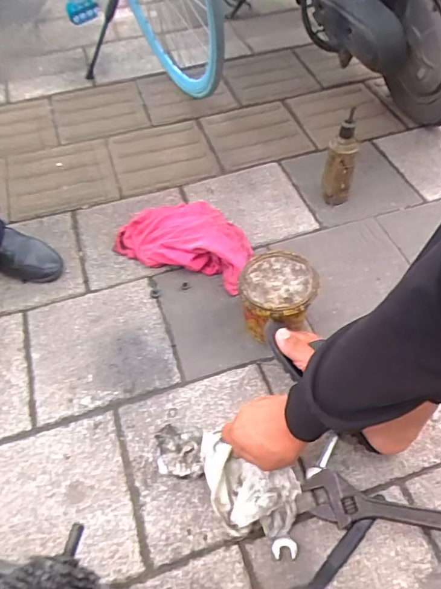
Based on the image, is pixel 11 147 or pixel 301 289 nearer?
pixel 301 289

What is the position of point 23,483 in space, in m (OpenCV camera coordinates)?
(-0.292, 0.280, 0.689)

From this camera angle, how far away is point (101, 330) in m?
0.84

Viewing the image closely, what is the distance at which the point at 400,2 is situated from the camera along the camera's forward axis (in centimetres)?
103.1

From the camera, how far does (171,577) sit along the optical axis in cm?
61.7

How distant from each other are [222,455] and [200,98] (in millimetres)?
934

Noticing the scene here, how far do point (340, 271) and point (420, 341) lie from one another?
1.839 feet

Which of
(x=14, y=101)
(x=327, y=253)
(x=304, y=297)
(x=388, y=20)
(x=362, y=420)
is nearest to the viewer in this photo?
(x=362, y=420)

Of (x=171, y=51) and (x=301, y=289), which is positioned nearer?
(x=301, y=289)

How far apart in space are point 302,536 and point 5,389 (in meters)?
0.52

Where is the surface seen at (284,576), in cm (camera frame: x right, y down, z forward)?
(8.6, 37.6, 61.9)

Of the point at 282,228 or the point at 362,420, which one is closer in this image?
the point at 362,420

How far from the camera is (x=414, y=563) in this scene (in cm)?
62.2

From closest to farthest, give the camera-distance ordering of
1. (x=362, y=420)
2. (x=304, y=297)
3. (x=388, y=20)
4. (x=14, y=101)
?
(x=362, y=420)
(x=304, y=297)
(x=388, y=20)
(x=14, y=101)

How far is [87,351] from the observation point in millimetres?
817

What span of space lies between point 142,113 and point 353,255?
66.5 centimetres

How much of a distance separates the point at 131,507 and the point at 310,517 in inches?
10.05

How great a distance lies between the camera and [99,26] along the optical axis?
52.96 inches

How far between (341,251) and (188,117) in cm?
55.8

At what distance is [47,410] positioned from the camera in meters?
0.75

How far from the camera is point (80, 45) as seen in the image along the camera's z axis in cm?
137.0

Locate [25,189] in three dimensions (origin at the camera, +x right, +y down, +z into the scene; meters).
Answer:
(-0.436, -0.234, 1.036)

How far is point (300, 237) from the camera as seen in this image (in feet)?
3.19
